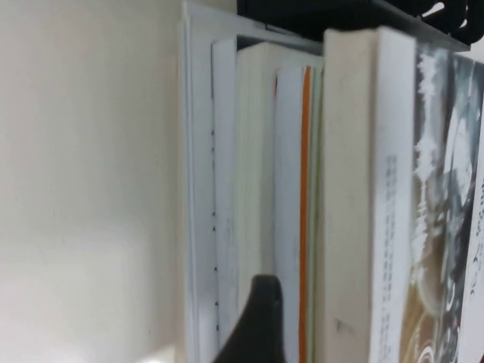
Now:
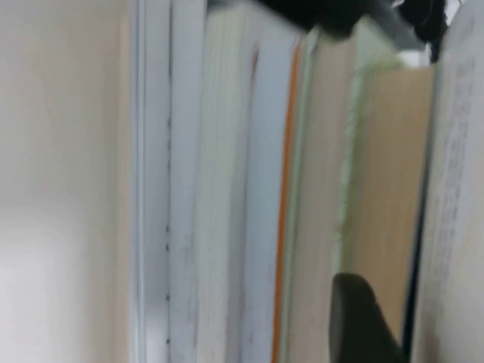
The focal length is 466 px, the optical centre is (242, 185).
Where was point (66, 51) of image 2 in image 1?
[137, 64]
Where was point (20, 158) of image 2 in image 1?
[103, 151]
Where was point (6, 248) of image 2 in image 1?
[93, 222]
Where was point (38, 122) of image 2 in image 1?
[116, 122]
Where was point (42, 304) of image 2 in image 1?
[120, 267]
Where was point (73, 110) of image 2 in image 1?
[143, 111]
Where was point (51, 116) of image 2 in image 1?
[125, 117]
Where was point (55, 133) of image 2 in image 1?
[129, 130]
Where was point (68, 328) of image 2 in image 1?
[140, 288]
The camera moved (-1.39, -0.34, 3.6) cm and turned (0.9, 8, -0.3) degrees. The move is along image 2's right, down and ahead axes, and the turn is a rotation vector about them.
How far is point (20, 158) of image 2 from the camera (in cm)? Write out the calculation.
Same point in image 1: (103, 151)
Lens distortion: small
Corrected for the turn = (103, 151) rotated by (-0.9, -8, 0.3) degrees = (29, 156)
Parallax in x = 29 - 20 = 9 px, too small to triangulate
Depth ≈ 18.2 cm
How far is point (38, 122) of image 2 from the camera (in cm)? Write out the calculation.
Same point in image 1: (116, 122)
Lens distortion: small
Corrected for the turn = (116, 122) rotated by (-0.9, -8, 0.3) degrees = (44, 126)
Parallax in x = 44 - 38 = 6 px, too small to triangulate
Depth ≈ 18.7 cm
